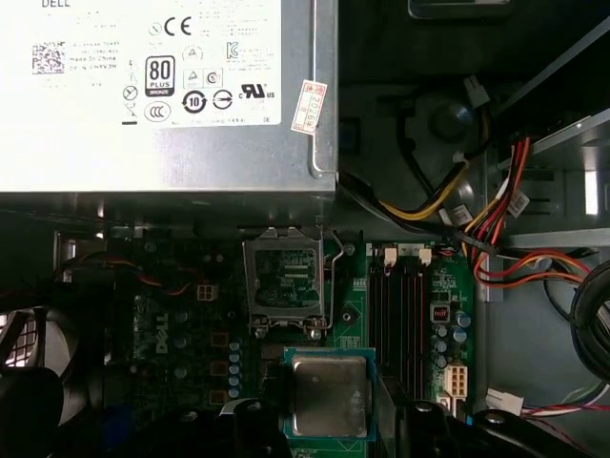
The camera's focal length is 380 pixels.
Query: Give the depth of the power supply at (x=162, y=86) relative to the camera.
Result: Its depth is about 10.8 cm.
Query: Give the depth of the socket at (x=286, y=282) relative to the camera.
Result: Its depth is about 24.5 cm.
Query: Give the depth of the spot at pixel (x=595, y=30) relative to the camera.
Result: Its depth is about 15.7 cm.
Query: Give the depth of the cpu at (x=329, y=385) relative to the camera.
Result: Its depth is about 15.1 cm.
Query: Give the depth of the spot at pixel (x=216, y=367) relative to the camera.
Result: Its depth is about 23.7 cm.
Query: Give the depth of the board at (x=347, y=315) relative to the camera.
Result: Its depth is about 24.2 cm.
